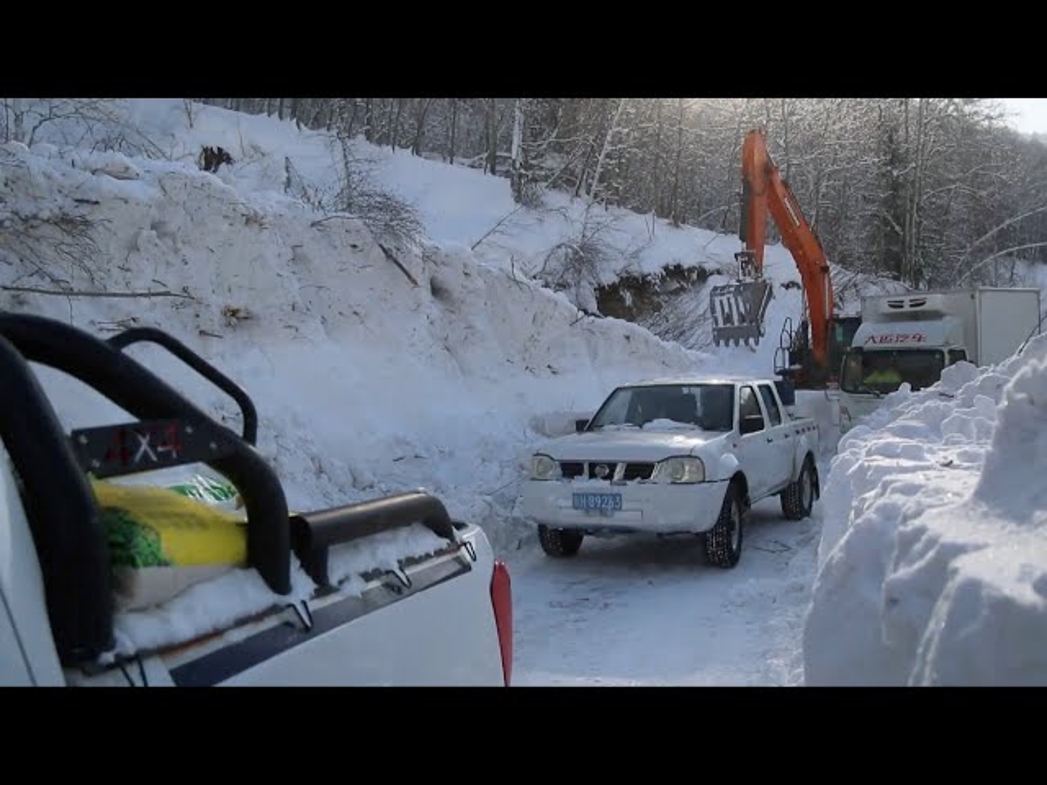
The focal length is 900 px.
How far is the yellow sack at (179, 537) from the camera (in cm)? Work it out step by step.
Edges: (107, 541), (246, 541)
Physical size ~ 31.4 cm
Apparent size = 246 - 107 = 139 px
Depth = focal length * physical size / apparent size = 900 * 31.4 / 139 = 203.3 cm
